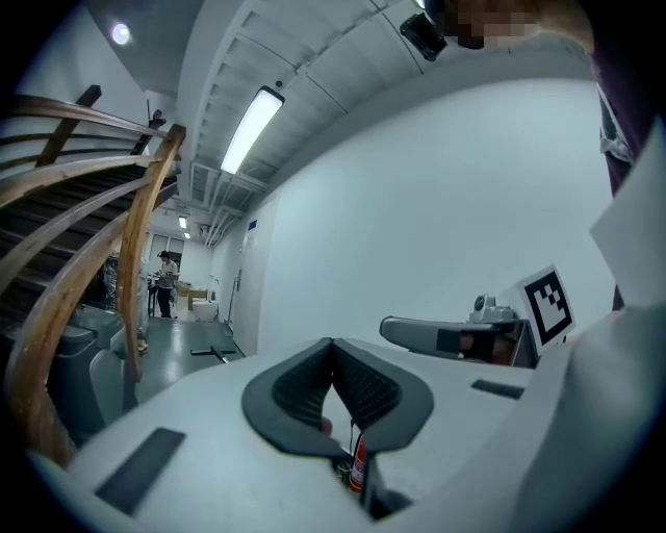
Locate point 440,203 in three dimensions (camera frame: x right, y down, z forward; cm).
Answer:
(48.4, -26.6, 59.3)

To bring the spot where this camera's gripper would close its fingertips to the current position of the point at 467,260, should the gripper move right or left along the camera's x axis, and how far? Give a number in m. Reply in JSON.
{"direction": "right", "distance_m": 0.519}

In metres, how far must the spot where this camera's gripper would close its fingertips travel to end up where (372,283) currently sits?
0.69

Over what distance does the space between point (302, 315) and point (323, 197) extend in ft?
2.96

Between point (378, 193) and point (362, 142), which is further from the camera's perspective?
point (362, 142)

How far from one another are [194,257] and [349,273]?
23.211 feet

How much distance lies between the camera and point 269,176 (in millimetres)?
2199

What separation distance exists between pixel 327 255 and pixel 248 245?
5.576 ft

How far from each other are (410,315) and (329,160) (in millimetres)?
1299

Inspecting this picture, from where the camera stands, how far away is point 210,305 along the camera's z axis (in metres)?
3.64

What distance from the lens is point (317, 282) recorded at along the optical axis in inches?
40.67

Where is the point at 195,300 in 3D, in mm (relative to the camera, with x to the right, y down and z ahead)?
(-4290, 1167, 3951)

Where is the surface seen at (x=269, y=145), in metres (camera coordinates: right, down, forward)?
(-0.771, -1.453, 1.588)

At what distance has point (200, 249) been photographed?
536.6cm

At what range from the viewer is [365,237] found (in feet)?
2.75

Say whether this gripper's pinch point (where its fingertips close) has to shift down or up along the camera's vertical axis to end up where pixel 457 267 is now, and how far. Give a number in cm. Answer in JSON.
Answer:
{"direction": "up", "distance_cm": 3.9}

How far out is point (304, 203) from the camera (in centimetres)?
131.7

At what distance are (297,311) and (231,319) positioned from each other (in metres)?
2.11

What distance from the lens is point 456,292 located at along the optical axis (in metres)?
0.51

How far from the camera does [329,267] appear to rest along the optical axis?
38.75 inches

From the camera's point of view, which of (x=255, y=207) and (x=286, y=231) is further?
(x=255, y=207)

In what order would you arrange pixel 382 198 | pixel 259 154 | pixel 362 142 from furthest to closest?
1. pixel 259 154
2. pixel 362 142
3. pixel 382 198

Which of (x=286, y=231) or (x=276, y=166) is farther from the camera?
(x=276, y=166)

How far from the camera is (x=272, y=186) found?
1998 mm

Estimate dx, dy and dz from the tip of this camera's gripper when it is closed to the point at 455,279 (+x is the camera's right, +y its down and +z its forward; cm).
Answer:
(47.5, 1.0, 41.2)

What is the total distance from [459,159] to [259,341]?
2127 mm

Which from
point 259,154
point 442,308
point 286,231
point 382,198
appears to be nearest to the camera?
point 442,308
